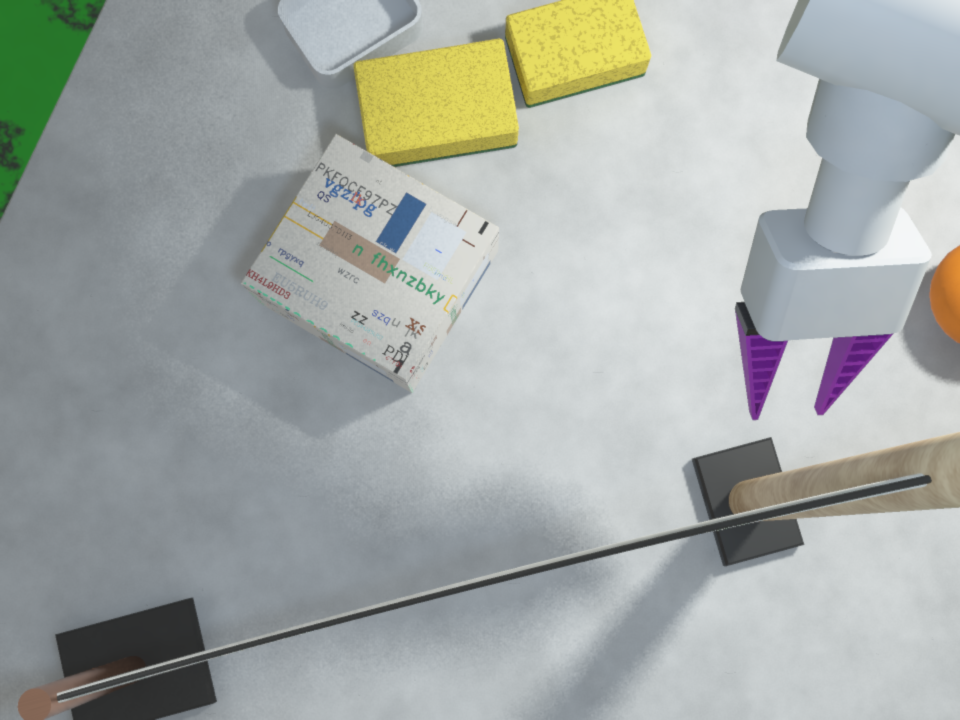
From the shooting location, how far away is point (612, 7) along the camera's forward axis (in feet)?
2.93

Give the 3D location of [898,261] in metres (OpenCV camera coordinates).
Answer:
(0.210, -0.049, 0.600)

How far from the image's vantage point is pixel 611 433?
0.88 metres

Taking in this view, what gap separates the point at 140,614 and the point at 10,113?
0.99m

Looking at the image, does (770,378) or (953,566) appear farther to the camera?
(953,566)

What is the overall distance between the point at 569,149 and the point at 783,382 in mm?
239

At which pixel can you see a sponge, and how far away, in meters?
[575,48], 0.888 meters

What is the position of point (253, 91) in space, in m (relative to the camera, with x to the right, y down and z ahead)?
(-0.175, -0.208, 0.923)

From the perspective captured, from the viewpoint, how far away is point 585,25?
0.89 m

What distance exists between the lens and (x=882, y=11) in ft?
1.60

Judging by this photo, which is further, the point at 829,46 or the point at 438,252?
the point at 438,252

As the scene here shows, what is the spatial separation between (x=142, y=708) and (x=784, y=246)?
0.55 meters

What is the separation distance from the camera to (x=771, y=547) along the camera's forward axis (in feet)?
2.80

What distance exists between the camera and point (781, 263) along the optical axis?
596mm

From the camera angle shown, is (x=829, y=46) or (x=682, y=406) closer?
(x=829, y=46)

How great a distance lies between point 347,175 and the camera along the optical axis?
83.9 cm

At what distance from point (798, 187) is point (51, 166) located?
0.57 m

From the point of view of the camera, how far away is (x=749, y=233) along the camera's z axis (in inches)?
35.61
